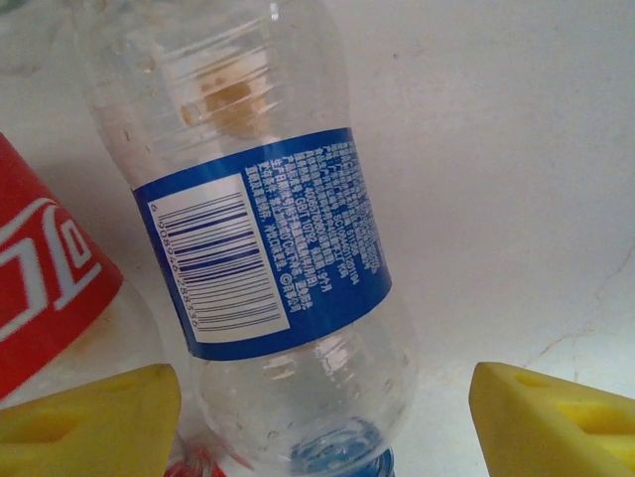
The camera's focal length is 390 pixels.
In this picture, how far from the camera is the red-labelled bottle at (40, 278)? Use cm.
Looks like 8.0 centimetres.
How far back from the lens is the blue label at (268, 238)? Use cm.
Close to 7.7 centimetres.
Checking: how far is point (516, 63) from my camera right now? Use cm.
Estimated at 14.3 centimetres.
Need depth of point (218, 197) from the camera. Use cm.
I'd estimate 7.6 centimetres.
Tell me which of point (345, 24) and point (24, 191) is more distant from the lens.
Point (345, 24), it's more distant.
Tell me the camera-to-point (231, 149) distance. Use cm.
Around 7.6 centimetres.
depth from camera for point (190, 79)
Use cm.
Maybe 7.6 centimetres.
